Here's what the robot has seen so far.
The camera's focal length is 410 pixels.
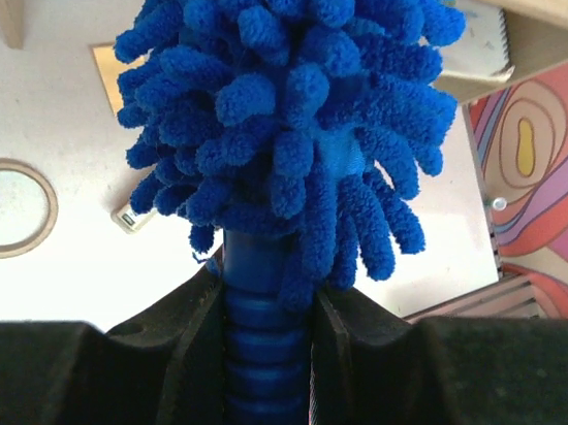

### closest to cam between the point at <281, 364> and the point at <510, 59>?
The point at <281, 364>

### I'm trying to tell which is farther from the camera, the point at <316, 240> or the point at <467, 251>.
The point at <467, 251>

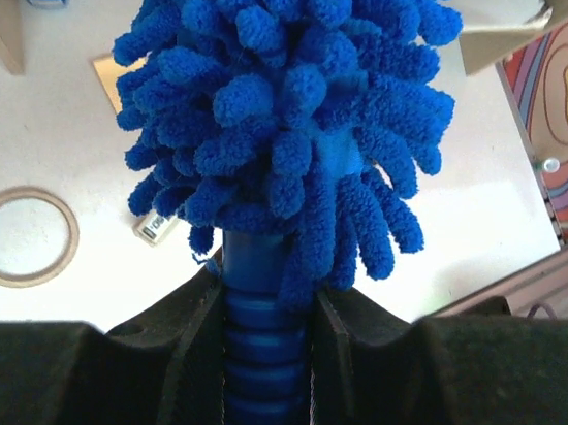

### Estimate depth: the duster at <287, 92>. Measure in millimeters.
About 87 mm

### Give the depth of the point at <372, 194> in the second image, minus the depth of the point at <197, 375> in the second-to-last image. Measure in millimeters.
29 mm

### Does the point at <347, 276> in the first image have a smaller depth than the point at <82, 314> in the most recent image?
Yes

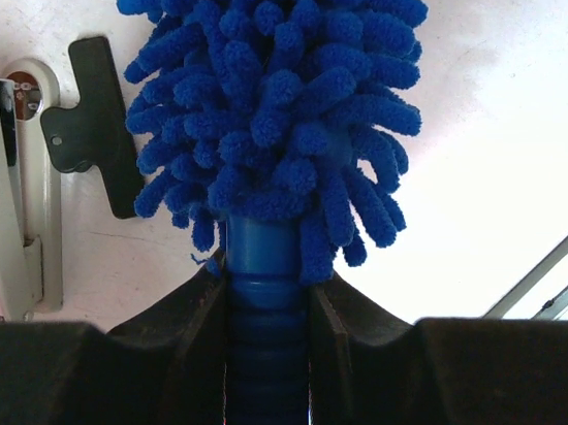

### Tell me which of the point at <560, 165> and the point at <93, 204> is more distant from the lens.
The point at <93, 204>

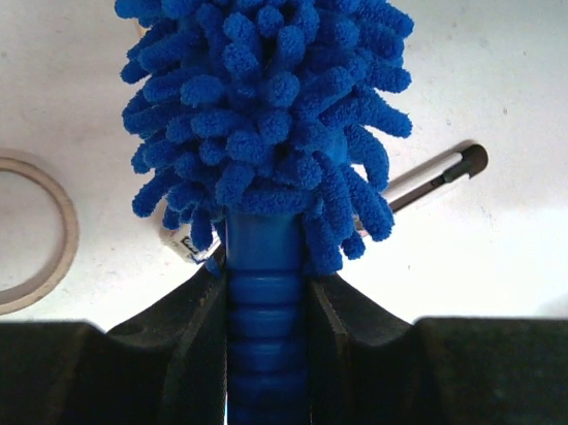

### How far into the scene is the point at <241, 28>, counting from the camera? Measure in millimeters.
About 104 mm

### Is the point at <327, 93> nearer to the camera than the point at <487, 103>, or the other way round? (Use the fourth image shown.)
The point at <327, 93>

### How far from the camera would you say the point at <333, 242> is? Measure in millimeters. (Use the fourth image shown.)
About 113 mm

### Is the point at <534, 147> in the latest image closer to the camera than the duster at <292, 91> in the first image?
No

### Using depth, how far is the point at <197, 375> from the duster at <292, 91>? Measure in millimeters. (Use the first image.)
About 58 mm

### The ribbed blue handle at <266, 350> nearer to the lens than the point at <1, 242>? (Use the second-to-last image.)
Yes

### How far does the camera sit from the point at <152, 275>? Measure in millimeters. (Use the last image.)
About 270 mm

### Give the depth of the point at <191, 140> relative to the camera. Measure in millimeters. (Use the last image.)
About 115 mm

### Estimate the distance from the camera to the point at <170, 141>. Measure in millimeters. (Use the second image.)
About 94 mm

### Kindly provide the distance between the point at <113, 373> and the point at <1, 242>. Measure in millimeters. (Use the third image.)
About 217 mm

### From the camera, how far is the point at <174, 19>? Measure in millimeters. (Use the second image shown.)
About 97 mm

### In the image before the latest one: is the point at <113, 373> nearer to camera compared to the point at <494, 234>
Yes

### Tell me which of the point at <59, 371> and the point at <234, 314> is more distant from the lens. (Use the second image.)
The point at <234, 314>

